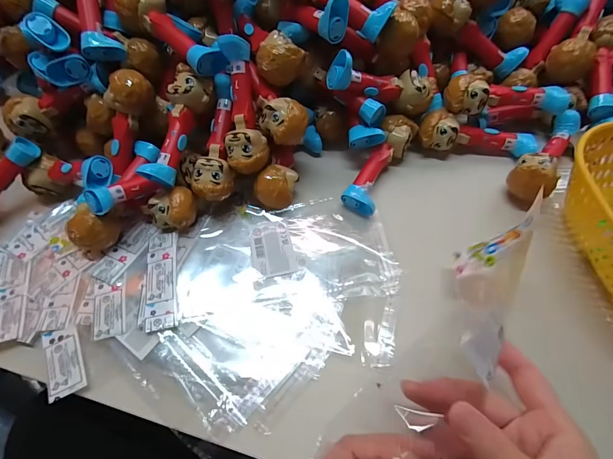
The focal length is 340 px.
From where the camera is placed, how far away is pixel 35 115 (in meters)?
0.367

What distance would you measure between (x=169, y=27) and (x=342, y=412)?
0.390m

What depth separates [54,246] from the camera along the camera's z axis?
0.349 m

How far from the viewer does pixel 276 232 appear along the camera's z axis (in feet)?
1.138

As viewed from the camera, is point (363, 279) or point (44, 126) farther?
point (44, 126)

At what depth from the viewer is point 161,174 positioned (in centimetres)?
32.2

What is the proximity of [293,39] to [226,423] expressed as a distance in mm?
362

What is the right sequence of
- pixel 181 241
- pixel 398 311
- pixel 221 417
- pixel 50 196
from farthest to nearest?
1. pixel 50 196
2. pixel 181 241
3. pixel 398 311
4. pixel 221 417

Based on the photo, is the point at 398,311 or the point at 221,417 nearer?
the point at 221,417

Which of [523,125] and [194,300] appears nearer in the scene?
[194,300]

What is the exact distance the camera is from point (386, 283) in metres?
0.326

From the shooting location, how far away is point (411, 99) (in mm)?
368

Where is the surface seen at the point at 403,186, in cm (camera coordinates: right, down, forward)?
(10.9, -4.8, 38.4)

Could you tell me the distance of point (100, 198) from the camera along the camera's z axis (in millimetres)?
299

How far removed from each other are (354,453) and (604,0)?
1.716ft

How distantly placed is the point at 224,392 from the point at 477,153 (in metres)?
0.368

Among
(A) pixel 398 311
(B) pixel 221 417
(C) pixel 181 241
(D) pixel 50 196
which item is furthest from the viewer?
(D) pixel 50 196

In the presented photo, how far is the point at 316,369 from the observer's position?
287 millimetres

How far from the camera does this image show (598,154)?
335 mm

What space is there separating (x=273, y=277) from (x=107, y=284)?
0.517 feet

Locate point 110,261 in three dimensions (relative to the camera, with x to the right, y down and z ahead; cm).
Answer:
(-19.4, 3.2, 33.8)

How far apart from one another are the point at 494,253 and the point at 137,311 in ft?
1.028

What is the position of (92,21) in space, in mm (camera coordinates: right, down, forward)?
(-210, -204, 335)
